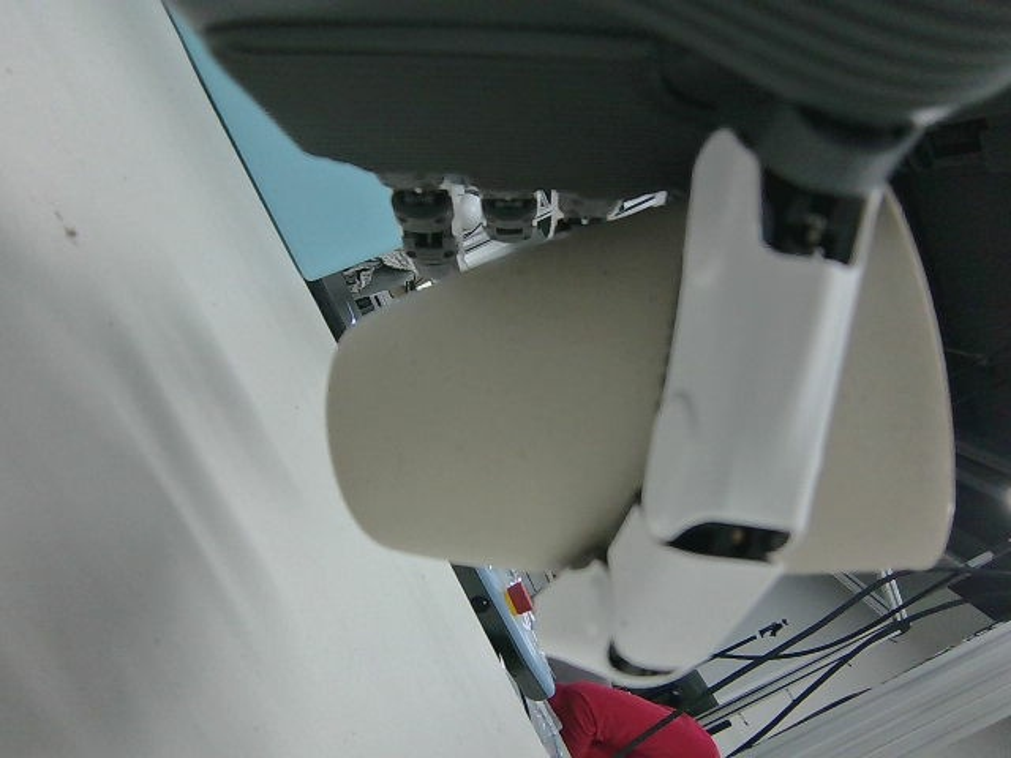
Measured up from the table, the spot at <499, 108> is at 10.9 cm.
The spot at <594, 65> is 11.8 cm above the table.
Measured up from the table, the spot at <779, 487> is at 11.9 cm.
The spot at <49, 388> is 0.0 cm above the table.
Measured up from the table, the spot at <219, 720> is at 0.0 cm.
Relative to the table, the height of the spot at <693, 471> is 11.2 cm.
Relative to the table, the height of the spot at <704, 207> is 12.3 cm.
